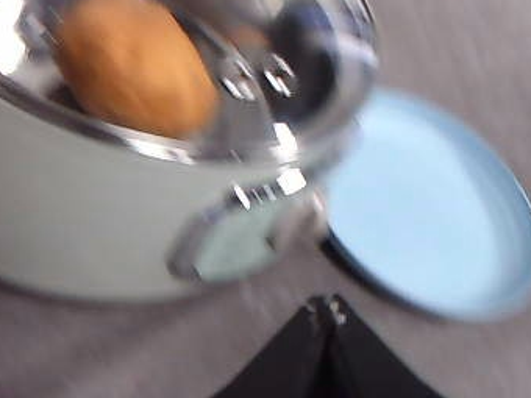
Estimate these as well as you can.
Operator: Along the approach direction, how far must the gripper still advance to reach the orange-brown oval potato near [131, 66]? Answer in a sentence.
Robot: Counting only the direction the gripper points, the orange-brown oval potato near [131, 66] is ahead of the jaw tips by 8.8 in.
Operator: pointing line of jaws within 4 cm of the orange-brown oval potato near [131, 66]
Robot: No.
